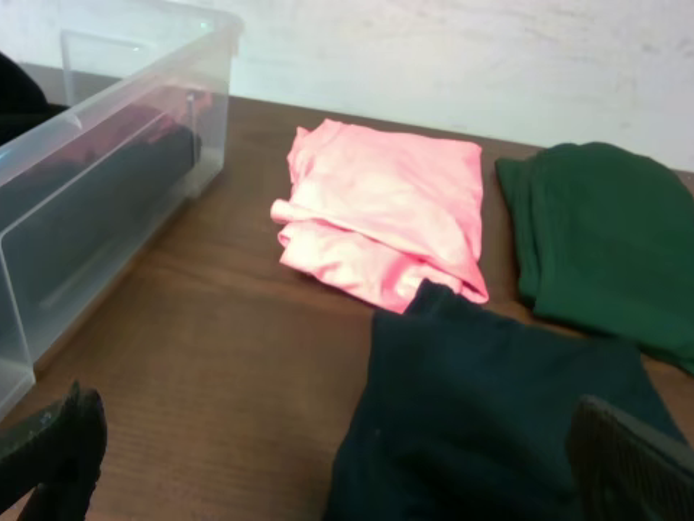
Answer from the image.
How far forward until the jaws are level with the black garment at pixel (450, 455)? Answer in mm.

I'd say 92 mm.

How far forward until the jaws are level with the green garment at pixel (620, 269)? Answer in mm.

I'd say 235 mm.

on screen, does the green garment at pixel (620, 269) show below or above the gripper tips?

In the photo, the green garment at pixel (620, 269) is above the gripper tips.

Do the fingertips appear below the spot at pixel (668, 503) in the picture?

No.

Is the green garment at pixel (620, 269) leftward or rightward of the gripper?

From what I can see, right.

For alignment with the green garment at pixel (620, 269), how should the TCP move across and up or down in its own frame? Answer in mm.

The gripper should go 206 mm right and 77 mm down.

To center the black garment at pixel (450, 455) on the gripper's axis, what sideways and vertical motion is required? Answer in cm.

Aligning the claw with the black garment at pixel (450, 455) in the end effector's frame takes 5.4 cm right and 10.6 cm down.

